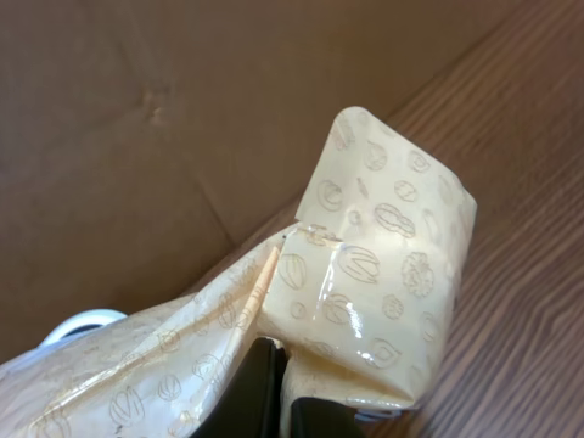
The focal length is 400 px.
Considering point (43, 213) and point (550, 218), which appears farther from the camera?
point (550, 218)

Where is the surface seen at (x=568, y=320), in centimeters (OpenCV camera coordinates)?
(13.4, 4.9, 19.5)

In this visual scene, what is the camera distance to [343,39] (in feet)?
0.850

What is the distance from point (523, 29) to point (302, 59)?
23.4 cm

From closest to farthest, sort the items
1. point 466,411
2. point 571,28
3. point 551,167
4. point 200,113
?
point 466,411 → point 200,113 → point 551,167 → point 571,28

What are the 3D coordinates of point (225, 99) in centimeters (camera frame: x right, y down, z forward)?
(-3.8, -6.8, 22.5)

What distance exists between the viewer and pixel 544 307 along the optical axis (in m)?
0.201

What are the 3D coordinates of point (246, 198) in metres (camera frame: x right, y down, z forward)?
(-0.031, -0.014, 0.270)

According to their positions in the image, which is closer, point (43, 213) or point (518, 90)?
point (43, 213)

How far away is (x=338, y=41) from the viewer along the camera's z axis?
257 millimetres

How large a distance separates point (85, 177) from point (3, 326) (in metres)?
0.093

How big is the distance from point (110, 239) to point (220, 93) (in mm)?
103

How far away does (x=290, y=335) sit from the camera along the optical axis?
80 millimetres

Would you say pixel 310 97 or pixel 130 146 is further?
pixel 310 97

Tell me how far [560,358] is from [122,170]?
9.15 inches

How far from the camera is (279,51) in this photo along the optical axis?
0.233 meters

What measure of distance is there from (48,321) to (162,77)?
0.494ft

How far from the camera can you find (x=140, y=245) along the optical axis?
23.3 cm

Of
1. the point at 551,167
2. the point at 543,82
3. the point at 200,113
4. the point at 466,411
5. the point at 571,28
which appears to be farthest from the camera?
the point at 571,28

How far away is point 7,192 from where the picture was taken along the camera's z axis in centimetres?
17.5

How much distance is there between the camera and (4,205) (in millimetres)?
176

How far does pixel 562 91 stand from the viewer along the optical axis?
291mm

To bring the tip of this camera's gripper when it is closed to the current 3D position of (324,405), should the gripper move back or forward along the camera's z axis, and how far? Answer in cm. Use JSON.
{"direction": "back", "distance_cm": 3.2}

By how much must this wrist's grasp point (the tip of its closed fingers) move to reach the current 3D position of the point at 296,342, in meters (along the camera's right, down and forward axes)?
(0.005, -0.009, -0.015)

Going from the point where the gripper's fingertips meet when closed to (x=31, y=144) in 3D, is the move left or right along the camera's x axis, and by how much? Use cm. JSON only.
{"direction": "left", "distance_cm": 11.3}

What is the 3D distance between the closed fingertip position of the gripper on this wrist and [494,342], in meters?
0.148

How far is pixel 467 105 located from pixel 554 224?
123mm
